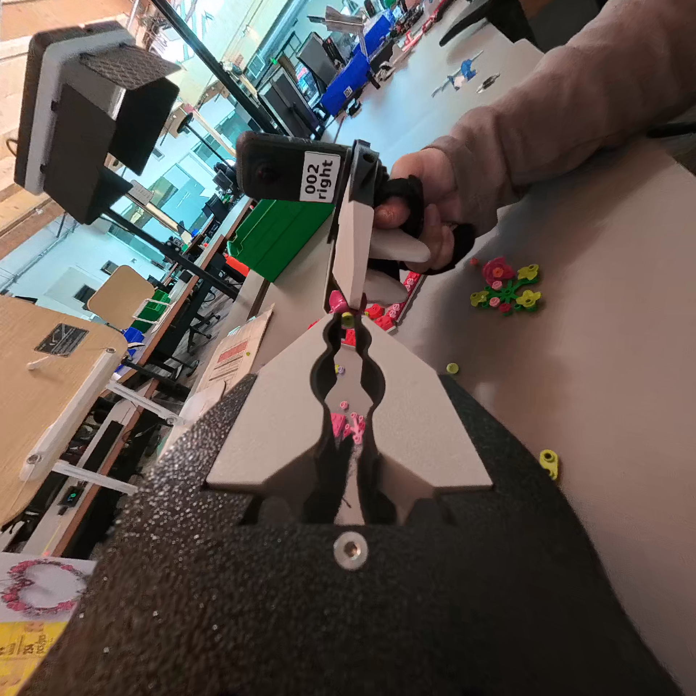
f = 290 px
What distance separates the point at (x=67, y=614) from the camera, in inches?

12.3 in

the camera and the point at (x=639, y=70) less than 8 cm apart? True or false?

false

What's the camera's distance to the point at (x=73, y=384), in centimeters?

42.2 cm

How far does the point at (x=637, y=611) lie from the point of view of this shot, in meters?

0.112 m

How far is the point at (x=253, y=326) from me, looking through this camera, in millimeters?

578 mm

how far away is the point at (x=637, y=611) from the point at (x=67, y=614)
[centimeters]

49.4 cm

